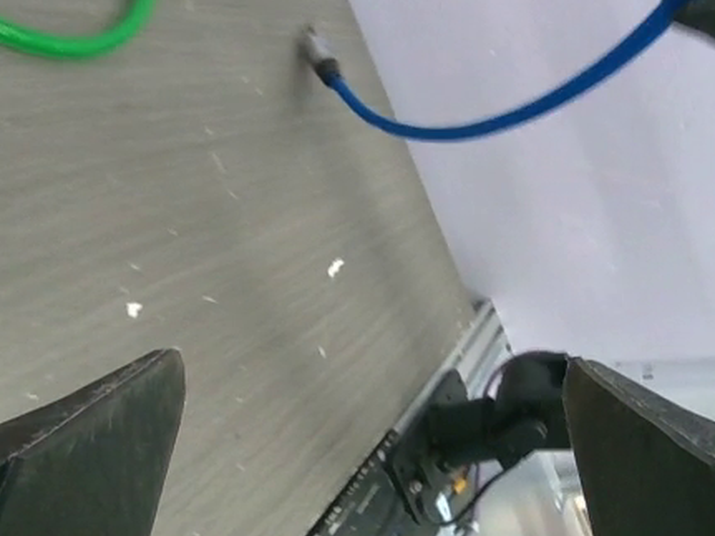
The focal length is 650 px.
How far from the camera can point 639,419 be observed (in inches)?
4.11

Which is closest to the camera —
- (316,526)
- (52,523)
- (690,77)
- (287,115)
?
(52,523)

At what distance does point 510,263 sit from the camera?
0.889 meters

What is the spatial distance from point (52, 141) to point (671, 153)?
2.217ft

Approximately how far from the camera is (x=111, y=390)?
114 millimetres

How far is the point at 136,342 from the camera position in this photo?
385mm

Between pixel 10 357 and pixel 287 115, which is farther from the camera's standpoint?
pixel 287 115

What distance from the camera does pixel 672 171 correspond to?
773mm

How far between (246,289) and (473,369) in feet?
1.305

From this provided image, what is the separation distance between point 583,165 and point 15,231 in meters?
0.668

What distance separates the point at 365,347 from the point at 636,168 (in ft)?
1.415

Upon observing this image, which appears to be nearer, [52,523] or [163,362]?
[52,523]

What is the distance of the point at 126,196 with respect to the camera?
0.413 metres

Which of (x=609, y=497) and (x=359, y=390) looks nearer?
(x=609, y=497)

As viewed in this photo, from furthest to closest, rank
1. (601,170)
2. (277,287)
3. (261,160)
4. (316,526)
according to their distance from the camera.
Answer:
1. (601,170)
2. (261,160)
3. (277,287)
4. (316,526)

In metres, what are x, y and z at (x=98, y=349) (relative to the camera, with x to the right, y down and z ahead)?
(-0.142, 0.045, 0.362)

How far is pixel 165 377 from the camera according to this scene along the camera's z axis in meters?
0.137

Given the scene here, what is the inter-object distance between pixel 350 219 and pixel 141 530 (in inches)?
21.07

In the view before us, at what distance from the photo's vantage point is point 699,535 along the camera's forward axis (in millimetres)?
84

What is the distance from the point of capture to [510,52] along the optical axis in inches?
31.92

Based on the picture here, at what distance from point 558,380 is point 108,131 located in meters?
0.407

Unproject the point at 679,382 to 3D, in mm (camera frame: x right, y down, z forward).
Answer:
(264, 94, 519)

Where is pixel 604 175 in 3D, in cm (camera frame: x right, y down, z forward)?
(30.9, -11.6, 80.6)
